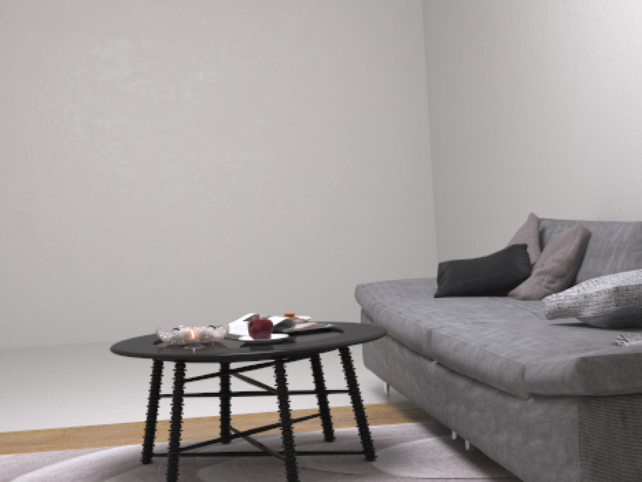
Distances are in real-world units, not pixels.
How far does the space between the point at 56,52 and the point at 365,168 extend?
7.92 feet

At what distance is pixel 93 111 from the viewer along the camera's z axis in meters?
8.76

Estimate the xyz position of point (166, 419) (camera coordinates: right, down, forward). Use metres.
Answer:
(-0.67, 0.77, 5.28)

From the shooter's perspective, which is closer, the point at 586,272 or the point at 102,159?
the point at 586,272

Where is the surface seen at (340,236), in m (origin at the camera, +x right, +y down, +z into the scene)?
(0.15, -0.03, 9.03)

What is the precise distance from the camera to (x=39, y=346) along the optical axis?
8.70 m

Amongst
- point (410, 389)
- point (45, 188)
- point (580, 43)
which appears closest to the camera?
point (410, 389)

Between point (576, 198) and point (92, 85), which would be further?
point (92, 85)

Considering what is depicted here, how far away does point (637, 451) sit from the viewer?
283 centimetres

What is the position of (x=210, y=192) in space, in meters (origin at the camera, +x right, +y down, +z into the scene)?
(-0.81, -0.35, 8.89)

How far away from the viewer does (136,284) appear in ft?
29.0

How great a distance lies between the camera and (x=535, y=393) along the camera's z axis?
10.3 feet

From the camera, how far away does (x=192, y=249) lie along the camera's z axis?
8880mm

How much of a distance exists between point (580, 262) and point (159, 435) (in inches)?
71.9

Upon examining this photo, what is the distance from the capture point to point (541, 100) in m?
6.50

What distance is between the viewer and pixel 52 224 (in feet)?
28.7

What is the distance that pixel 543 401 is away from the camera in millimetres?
3071

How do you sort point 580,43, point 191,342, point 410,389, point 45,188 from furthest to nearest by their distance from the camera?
point 45,188, point 580,43, point 410,389, point 191,342

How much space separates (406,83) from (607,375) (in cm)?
647

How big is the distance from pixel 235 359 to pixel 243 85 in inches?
209

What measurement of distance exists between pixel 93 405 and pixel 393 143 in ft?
13.0

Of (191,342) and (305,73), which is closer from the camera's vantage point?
(191,342)

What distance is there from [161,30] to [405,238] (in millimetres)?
2367
